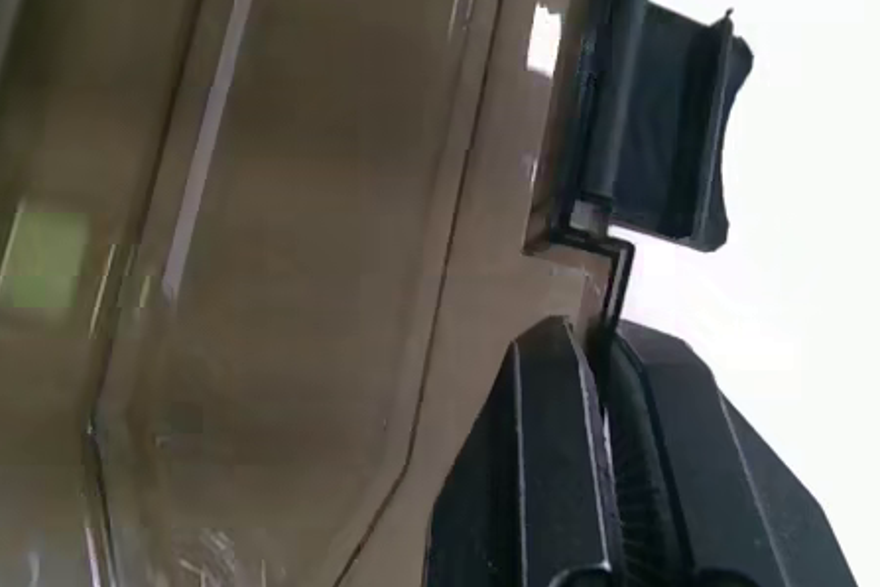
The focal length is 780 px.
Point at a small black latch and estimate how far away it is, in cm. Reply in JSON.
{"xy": [654, 130], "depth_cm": 9.4}
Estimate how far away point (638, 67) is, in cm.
9.4
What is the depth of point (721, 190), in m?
0.094
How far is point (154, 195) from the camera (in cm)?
10.9
